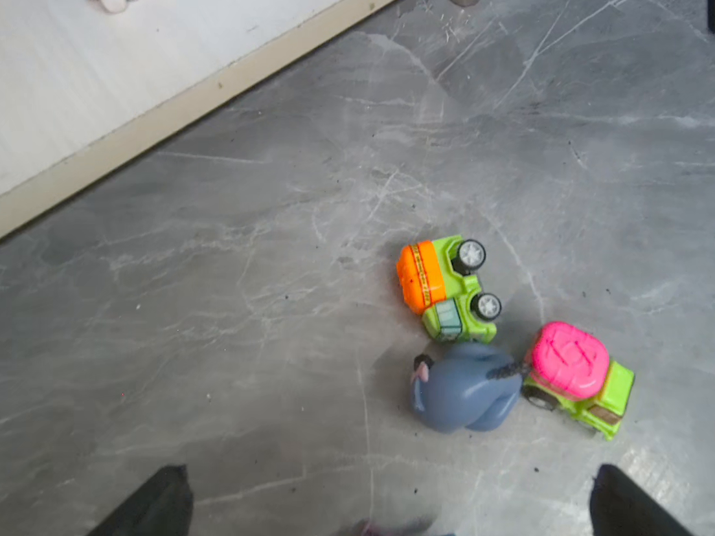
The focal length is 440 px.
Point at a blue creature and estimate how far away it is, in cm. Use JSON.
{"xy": [464, 391], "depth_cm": 16.7}
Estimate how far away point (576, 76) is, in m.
0.279
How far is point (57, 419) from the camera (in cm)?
18.2
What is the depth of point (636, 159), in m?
0.259
